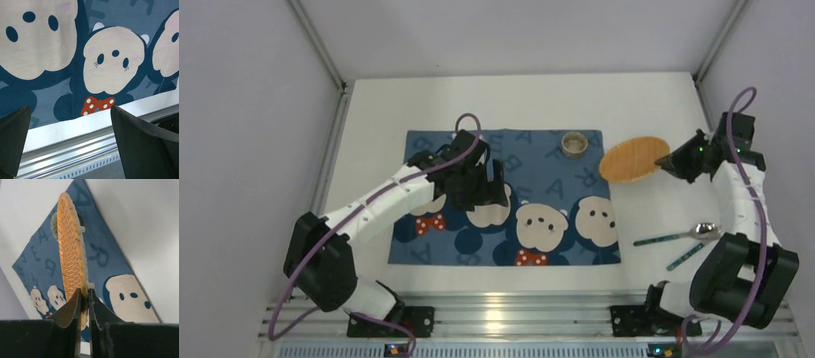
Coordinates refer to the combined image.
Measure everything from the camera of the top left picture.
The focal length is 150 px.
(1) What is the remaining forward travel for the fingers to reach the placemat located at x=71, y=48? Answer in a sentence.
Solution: In the gripper's forward direction, the gap from the tips to the placemat located at x=71, y=48 measures 4.5 inches.
